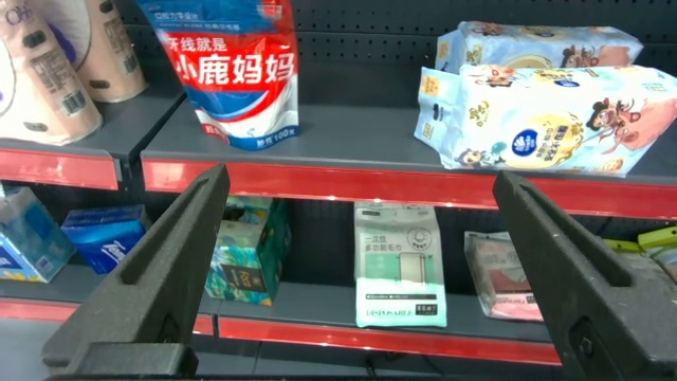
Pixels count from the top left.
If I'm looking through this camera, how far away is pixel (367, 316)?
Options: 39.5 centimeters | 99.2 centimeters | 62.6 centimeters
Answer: 62.6 centimeters
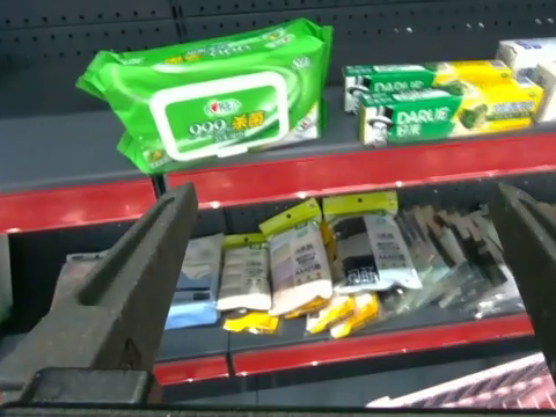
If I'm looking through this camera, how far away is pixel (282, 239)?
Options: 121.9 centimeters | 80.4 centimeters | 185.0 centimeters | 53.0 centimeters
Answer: 80.4 centimeters
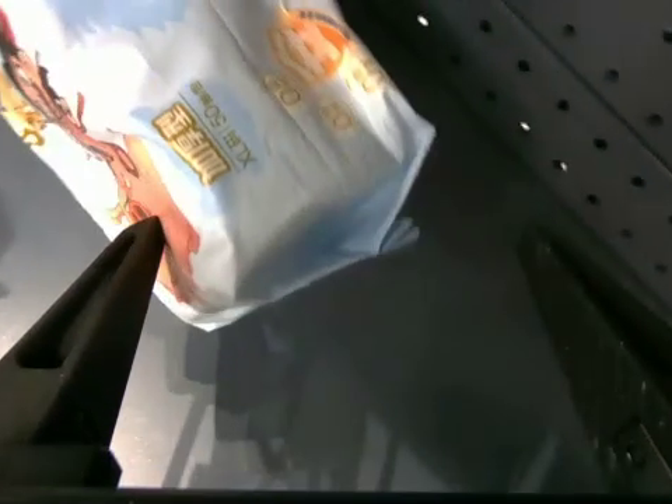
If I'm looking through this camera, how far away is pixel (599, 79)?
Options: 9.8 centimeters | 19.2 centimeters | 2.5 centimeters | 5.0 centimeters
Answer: 19.2 centimeters
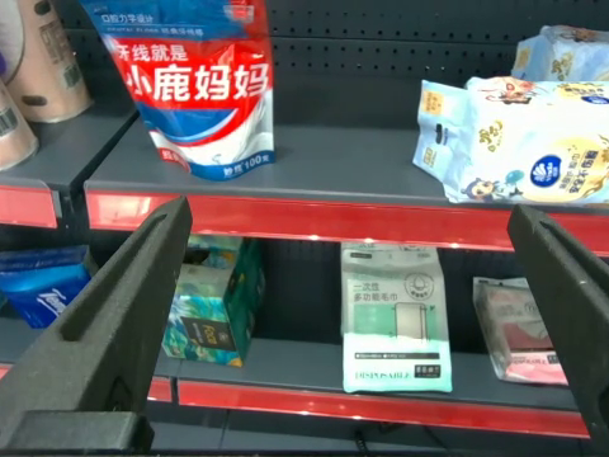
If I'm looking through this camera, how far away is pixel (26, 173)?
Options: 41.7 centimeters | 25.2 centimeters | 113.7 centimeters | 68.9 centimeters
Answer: 41.7 centimeters
